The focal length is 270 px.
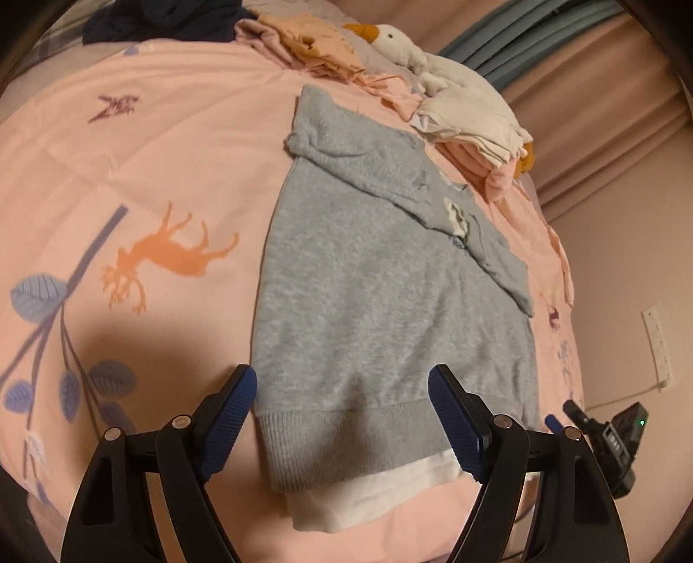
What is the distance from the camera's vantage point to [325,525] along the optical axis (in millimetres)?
96

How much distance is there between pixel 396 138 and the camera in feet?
1.218

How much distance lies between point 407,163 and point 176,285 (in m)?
0.323

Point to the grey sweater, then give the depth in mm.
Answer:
[373, 277], 198 mm

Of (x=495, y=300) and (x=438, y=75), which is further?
(x=438, y=75)

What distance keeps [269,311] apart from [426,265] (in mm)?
169

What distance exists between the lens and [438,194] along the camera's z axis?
34.0 centimetres

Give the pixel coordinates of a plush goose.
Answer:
[390,40]

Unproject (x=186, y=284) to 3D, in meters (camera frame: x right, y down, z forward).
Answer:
(-0.084, -0.007, 0.124)

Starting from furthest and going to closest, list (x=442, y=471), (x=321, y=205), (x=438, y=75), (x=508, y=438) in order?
(x=438, y=75)
(x=321, y=205)
(x=442, y=471)
(x=508, y=438)

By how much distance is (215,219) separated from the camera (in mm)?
150

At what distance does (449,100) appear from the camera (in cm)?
46.7

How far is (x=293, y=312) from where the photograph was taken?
145 millimetres

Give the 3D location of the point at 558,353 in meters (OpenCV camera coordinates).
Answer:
(0.543, 0.143, 0.509)

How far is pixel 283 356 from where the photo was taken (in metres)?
0.129

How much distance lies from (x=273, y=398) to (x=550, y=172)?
1.824 meters

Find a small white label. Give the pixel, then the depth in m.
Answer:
(457, 216), 0.350 m

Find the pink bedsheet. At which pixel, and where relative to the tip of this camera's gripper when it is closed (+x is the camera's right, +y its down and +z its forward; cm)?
[142,142], offset (-15.1, -15.0, -0.1)

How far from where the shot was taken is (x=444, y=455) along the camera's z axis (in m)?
0.153

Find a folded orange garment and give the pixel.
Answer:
[321, 39]

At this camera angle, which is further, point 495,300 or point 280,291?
point 495,300

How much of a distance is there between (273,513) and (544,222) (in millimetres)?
1050
